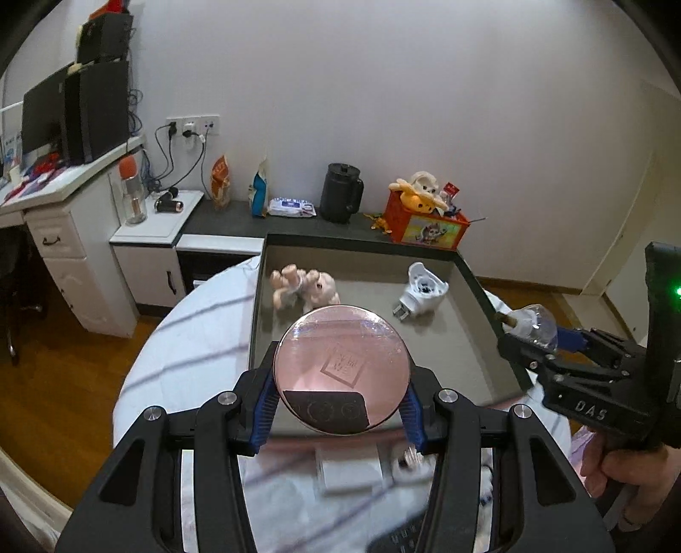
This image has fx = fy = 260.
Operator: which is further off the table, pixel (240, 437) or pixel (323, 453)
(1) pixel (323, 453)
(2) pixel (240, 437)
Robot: (2)
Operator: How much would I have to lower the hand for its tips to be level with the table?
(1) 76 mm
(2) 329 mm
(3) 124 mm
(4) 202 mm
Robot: (3)
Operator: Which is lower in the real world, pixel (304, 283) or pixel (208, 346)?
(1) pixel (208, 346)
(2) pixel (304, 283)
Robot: (1)
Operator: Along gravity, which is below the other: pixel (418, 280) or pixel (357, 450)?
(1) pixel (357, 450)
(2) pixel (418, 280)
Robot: (1)
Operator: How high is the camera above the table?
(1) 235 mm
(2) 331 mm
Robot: (1)
